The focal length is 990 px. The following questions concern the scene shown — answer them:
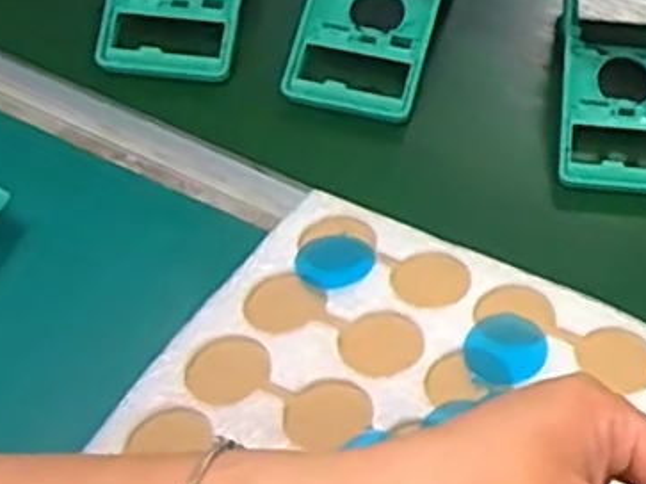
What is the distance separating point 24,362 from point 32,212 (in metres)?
0.085

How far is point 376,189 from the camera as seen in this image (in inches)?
23.54

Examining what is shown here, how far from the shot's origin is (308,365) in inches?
16.23

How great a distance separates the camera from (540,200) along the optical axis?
574mm

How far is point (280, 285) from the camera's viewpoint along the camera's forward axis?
0.443 m

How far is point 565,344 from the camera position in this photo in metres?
0.401

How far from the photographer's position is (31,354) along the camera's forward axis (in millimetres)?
588

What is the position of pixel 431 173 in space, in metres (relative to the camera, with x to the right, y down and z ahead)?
(0.068, -0.040, 0.598)

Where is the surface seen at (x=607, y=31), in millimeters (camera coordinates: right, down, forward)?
(194, -142, 659)

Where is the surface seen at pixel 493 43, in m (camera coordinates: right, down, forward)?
(0.117, -0.131, 0.665)

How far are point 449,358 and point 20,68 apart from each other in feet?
1.341

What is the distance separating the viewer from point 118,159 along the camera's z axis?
61.7 centimetres

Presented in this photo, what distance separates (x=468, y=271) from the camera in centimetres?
43.4

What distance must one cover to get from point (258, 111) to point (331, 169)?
6.6 cm

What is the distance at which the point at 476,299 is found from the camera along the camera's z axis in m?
0.422
